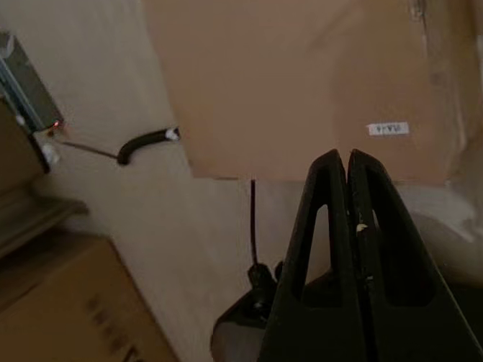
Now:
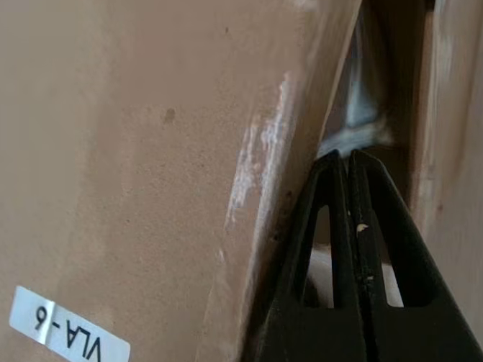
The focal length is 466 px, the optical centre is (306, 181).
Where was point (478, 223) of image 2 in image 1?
out of view
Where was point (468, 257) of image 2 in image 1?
out of view
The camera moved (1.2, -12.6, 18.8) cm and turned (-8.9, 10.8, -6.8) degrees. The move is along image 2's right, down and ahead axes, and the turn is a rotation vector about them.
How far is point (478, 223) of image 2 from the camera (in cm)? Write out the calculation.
Same point in image 1: out of view, so can't triangulate
Estimated depth: about 36.0 cm
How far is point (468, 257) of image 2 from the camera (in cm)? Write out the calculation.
Same point in image 1: out of view, so can't triangulate
Estimated depth: about 37.9 cm
